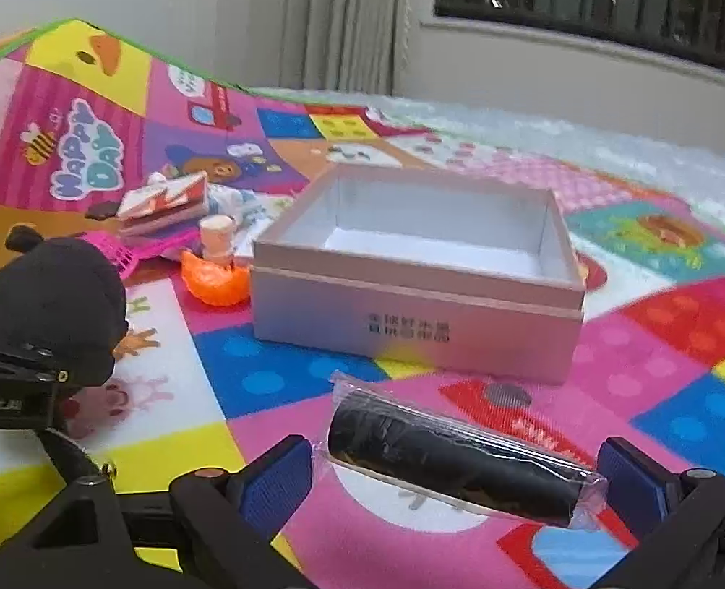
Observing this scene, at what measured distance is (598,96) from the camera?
197.2 cm

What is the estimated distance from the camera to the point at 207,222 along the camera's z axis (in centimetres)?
41.0

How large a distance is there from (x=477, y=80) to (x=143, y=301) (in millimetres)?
2031

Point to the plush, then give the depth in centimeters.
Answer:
(50,304), 21.3 centimeters

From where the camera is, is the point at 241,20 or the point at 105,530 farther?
the point at 241,20

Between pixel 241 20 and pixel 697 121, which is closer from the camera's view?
pixel 241 20

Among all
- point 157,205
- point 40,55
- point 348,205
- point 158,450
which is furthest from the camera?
point 40,55

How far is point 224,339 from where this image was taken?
342 mm

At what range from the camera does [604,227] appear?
1.839ft

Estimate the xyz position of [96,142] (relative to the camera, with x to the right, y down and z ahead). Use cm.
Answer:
(-34.0, -19.0, 60.3)

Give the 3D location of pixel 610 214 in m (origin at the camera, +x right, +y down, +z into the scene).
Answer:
(0.297, -0.100, 0.601)

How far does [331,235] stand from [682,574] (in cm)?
42.9

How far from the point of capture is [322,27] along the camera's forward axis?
81.46 inches

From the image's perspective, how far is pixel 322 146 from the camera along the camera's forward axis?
81.3 centimetres

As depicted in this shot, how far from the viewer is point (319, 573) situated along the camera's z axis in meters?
0.190

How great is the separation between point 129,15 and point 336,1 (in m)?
1.045

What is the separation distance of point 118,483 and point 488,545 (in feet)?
0.558

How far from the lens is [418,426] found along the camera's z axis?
12.9cm
